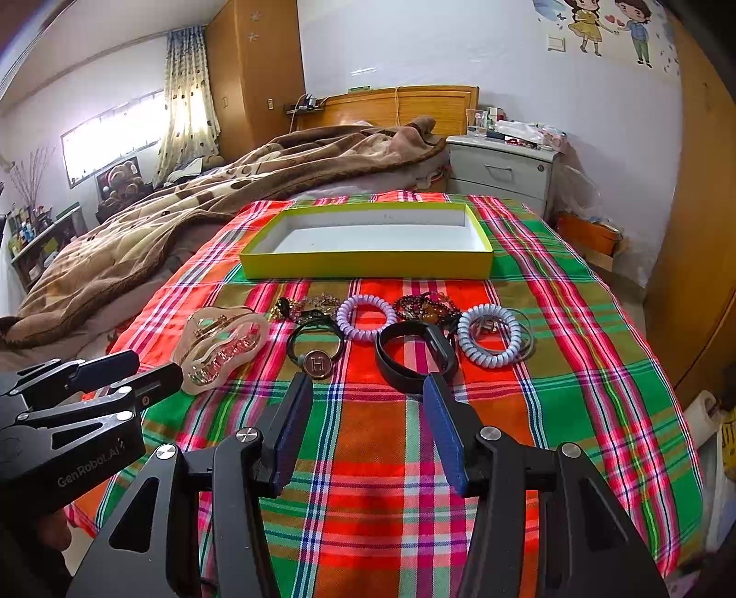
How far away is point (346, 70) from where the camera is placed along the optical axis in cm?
147.1

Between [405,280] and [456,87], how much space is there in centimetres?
136.1

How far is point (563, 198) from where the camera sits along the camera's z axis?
0.91 m

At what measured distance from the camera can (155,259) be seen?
49.0 cm

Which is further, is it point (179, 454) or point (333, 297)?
point (333, 297)

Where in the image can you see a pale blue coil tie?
[490, 336]

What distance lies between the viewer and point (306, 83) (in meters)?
1.74

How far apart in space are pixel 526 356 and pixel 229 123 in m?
2.59

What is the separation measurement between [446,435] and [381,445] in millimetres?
84

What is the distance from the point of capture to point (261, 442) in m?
0.07

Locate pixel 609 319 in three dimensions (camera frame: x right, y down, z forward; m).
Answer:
(0.255, 0.011, 0.215)

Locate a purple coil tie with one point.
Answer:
(366,318)

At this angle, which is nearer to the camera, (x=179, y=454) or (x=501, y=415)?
(x=179, y=454)

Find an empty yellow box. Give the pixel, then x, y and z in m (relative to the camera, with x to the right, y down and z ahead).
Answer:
(368, 267), at (0.003, -0.042, 0.286)

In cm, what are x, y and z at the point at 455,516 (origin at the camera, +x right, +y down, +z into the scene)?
(4.8, 11.1, 11.6)

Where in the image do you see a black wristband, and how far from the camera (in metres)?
[414,357], 0.210 metres

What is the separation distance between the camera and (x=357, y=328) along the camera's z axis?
0.22 meters

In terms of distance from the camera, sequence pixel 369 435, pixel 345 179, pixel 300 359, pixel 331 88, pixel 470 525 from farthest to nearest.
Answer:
pixel 331 88
pixel 345 179
pixel 300 359
pixel 369 435
pixel 470 525

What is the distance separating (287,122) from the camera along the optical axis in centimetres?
180.7

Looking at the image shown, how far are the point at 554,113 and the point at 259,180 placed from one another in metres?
1.30

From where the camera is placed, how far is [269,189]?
665 millimetres
